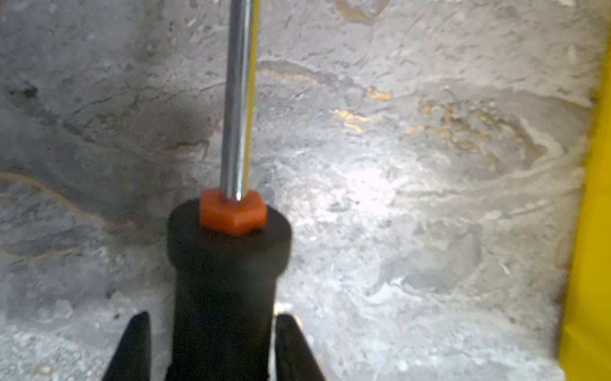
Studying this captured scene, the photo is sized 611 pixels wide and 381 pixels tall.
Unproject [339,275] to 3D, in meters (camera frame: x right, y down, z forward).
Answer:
(0.008, 0.023, 0.130)

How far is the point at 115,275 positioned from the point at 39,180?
0.111 feet

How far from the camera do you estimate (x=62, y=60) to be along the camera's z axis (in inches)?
3.44

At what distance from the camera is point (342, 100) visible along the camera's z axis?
11.1cm

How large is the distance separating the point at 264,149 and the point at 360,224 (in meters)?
0.036

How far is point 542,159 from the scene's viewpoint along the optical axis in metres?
0.133

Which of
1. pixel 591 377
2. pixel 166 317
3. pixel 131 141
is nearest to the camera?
pixel 131 141

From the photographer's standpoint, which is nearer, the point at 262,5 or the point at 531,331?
the point at 262,5

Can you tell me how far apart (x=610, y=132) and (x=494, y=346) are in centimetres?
7.1

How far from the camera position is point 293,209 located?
0.119 metres

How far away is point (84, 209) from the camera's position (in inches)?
4.03

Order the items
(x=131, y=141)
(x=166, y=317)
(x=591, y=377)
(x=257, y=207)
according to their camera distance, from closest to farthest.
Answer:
(x=257, y=207), (x=131, y=141), (x=166, y=317), (x=591, y=377)

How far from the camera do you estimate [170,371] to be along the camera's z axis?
7.7 cm

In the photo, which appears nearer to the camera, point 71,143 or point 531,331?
point 71,143

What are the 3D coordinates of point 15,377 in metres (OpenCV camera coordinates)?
(-0.089, 0.054, 0.115)

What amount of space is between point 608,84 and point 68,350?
6.68 inches

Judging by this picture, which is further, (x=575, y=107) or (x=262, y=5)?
(x=575, y=107)

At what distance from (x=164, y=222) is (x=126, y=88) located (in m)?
0.037

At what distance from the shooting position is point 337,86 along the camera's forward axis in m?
0.109

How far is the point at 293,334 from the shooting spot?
0.275 ft

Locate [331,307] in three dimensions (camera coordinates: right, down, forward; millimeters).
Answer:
(6, 33, 134)

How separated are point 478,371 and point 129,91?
0.459 feet

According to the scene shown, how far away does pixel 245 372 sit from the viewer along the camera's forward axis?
0.256 feet
